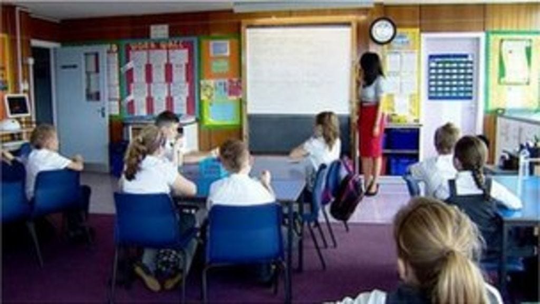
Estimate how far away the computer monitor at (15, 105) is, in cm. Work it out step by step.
Edges: (4, 105), (30, 105)
Real span ≈ 30.6 cm
Span in pixels = 30 − 4 = 26 px
Focal length ≈ 570 px
Distance = focal length × real span / span in pixels = 570 × 30.6 / 26 = 670.8 cm
